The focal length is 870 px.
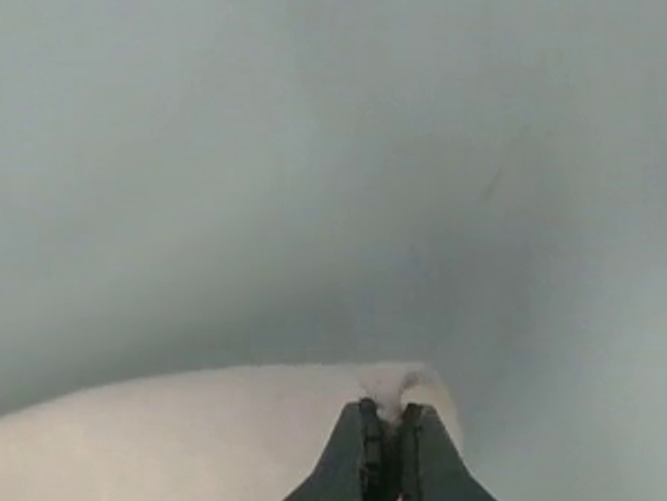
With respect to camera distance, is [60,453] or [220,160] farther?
[220,160]

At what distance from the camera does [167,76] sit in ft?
1.317

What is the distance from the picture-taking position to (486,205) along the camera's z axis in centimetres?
33.1

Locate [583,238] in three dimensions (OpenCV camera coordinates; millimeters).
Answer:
(92, -4, 313)

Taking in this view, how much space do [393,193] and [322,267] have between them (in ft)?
0.146

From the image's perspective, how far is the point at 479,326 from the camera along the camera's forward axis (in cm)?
33.4

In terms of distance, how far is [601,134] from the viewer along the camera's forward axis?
30.9 cm

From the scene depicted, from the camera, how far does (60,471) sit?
33.9 cm

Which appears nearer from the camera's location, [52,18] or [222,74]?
[222,74]

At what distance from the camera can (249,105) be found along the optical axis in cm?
38.1

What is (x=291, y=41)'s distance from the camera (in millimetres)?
370

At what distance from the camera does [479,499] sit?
96 millimetres

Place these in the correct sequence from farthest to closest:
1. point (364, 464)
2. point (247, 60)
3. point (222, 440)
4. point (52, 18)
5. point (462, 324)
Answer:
point (52, 18) → point (247, 60) → point (462, 324) → point (222, 440) → point (364, 464)

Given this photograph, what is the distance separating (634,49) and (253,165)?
164 millimetres

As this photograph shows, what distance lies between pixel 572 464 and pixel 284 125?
7.15 inches

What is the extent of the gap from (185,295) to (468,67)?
0.542 ft

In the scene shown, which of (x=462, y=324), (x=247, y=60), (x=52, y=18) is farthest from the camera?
(x=52, y=18)

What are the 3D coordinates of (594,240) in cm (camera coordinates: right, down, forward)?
(9.5, -0.4, 31.1)

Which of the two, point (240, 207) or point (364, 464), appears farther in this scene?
point (240, 207)

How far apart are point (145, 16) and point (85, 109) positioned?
54 millimetres

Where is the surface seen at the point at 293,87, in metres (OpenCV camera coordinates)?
(-0.016, -0.067, 0.370)

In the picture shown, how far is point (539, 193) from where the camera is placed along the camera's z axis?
0.321 meters

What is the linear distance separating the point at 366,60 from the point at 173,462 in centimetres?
17.2
